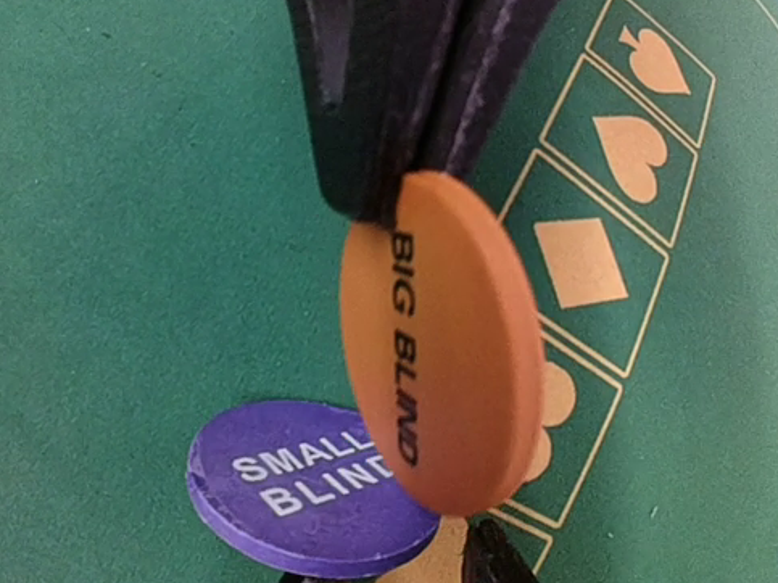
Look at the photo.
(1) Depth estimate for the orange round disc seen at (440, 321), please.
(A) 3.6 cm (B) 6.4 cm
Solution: B
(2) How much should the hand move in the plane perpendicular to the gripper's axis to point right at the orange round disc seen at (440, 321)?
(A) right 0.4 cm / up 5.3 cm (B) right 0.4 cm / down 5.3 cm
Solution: A
